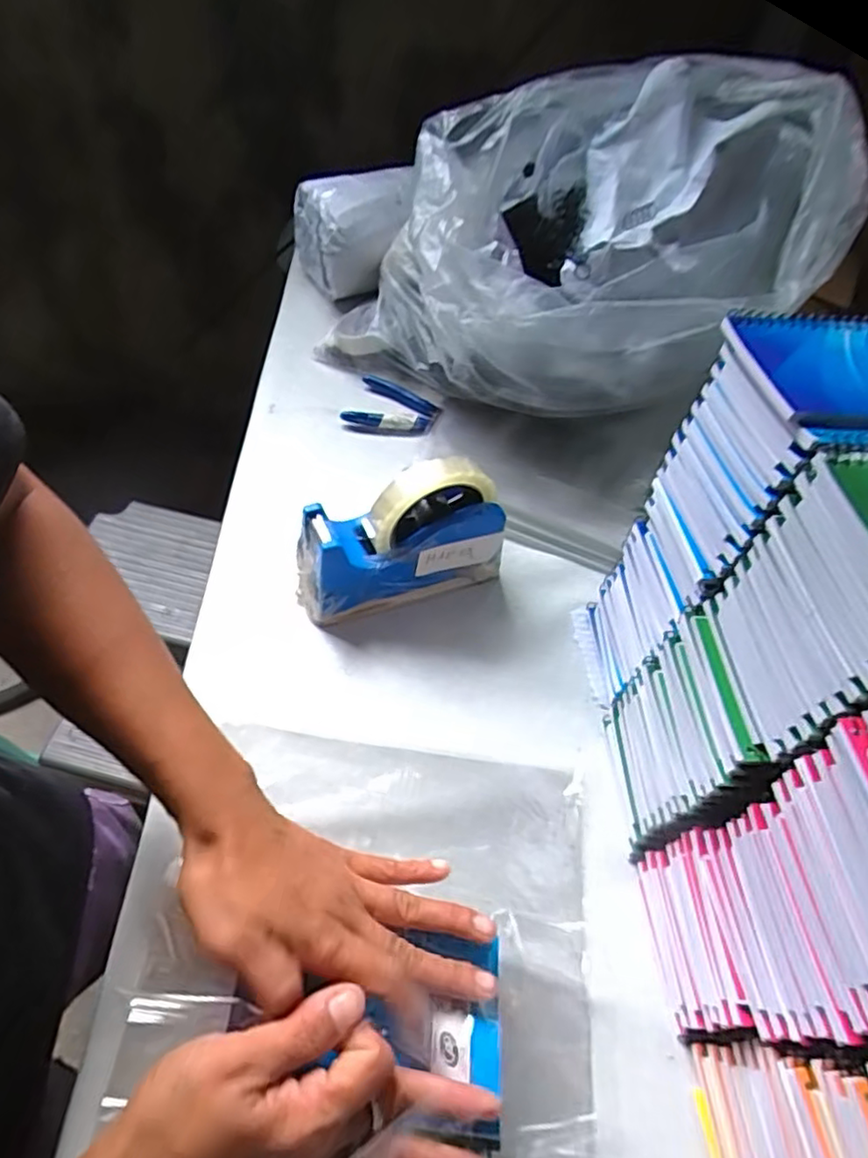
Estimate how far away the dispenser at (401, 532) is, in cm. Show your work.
Edges: (297, 574), (505, 514)
Physical span ≈ 16.5 cm
Span in pixels = √((505 - 297)² + (574 - 514)²) = 216 px
Focal length ≈ 640 px
Distance from the camera = focal length × physical span / span in pixels = 640 × 16.5 / 216 = 48.9 cm
